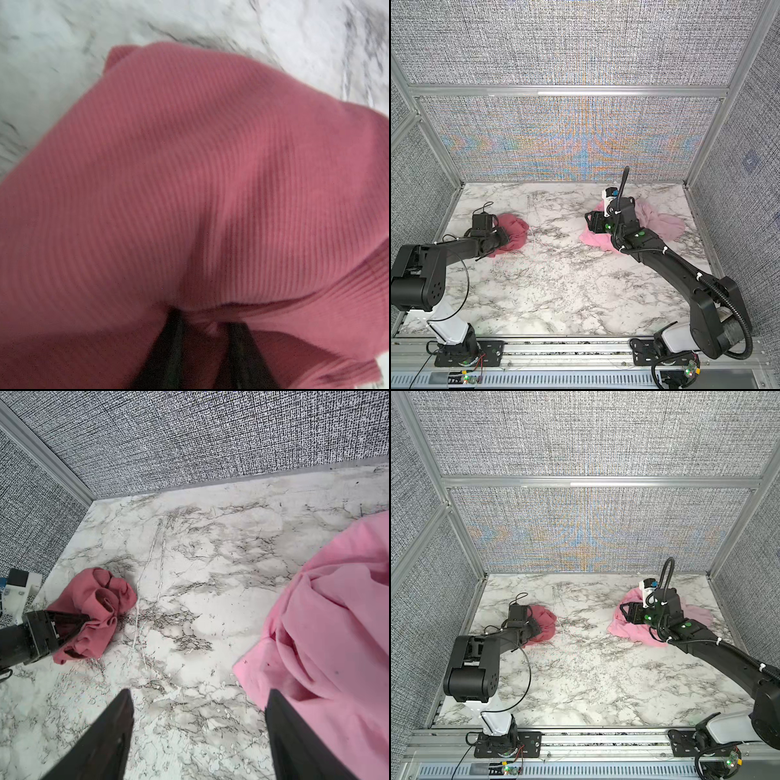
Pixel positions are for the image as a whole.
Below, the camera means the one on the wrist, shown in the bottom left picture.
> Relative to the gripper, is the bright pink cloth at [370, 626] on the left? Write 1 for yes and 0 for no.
0
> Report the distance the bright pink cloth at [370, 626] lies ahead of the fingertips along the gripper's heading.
65 millimetres
